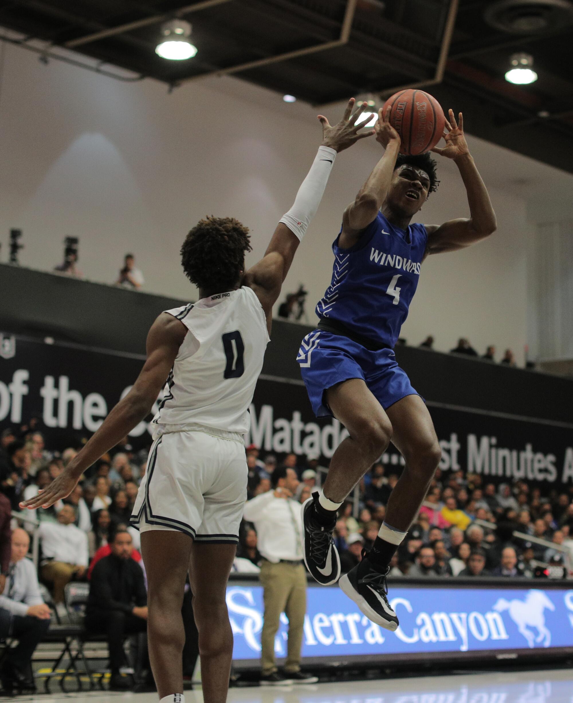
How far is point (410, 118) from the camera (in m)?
4.50
